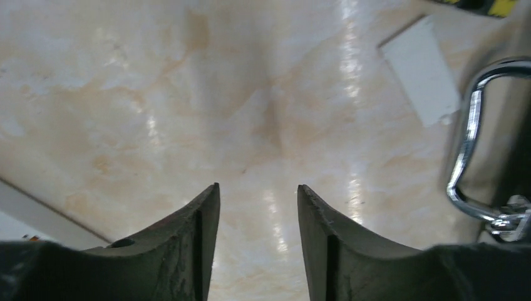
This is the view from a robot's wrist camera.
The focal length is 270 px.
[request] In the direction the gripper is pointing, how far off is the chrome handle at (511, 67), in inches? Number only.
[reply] 1.4
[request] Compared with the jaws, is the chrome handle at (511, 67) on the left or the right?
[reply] right
